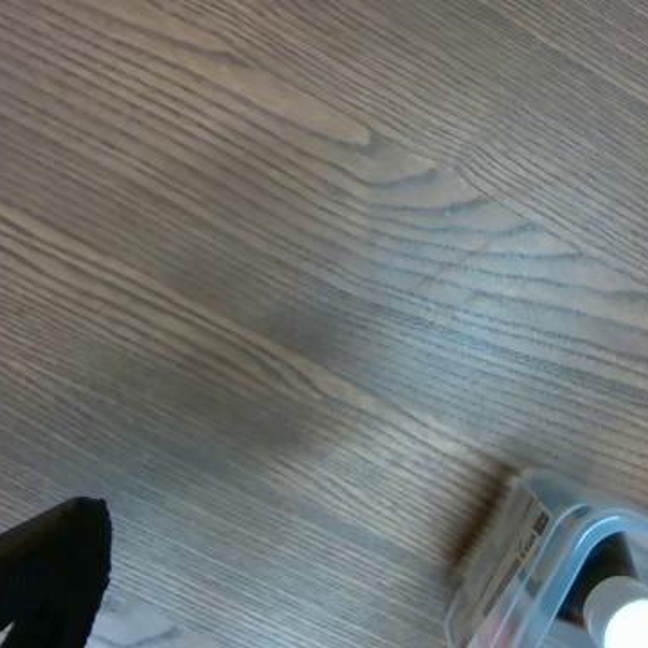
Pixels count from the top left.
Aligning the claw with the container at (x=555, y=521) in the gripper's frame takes 74mm to the right and 118mm down.
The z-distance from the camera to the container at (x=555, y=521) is 256mm.
